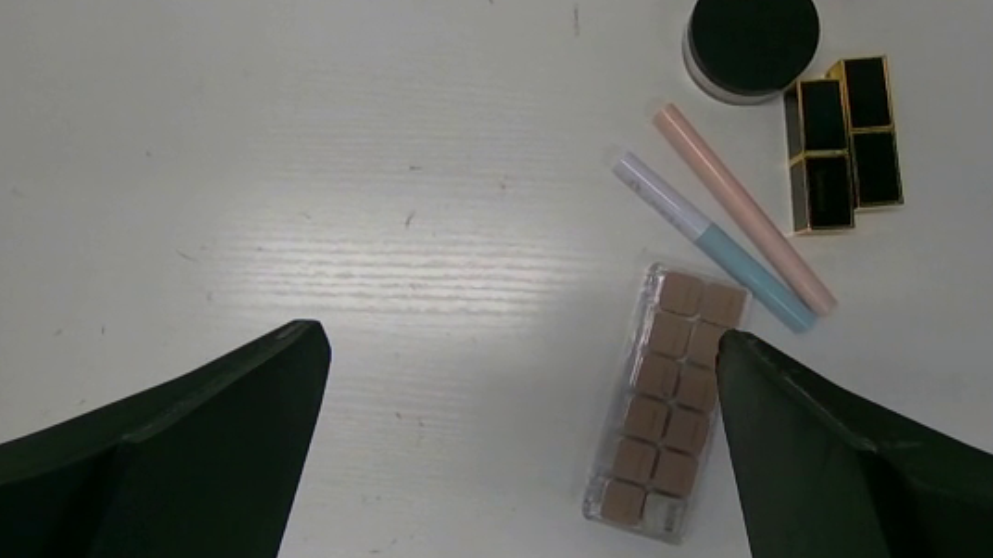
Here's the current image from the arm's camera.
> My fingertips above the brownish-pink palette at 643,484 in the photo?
Yes.
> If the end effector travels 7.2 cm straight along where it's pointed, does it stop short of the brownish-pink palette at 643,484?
No.
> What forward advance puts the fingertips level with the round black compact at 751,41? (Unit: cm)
Around 22.0 cm to go.
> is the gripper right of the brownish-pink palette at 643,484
No.
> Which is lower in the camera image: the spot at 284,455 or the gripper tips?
In the camera image, the spot at 284,455 appears lower than the gripper tips.
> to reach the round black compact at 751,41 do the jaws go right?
Yes.
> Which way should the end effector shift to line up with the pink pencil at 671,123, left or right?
That's right.
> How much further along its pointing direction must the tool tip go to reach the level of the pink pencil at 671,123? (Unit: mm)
Estimated 204 mm.
